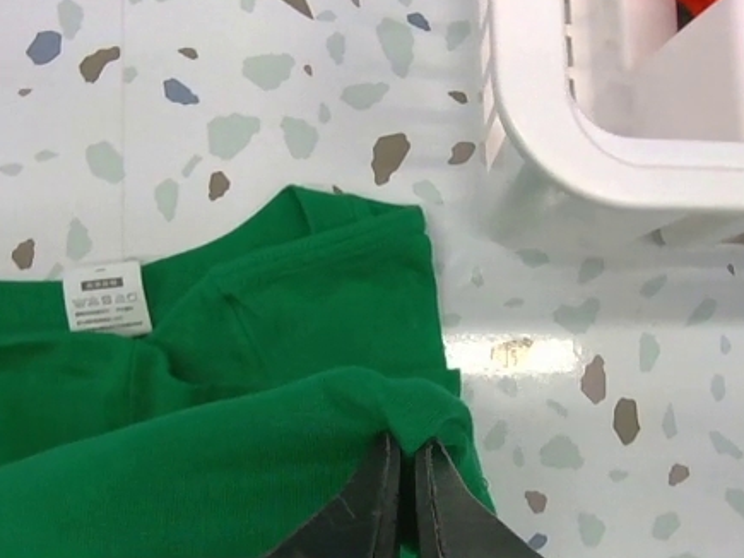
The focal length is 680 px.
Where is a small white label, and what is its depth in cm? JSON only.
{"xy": [105, 296], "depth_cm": 27.0}
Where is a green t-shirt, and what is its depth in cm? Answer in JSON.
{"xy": [17, 439], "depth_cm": 26.1}
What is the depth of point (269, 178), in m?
0.284
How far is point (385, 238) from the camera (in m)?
0.280
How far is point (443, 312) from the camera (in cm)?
29.0
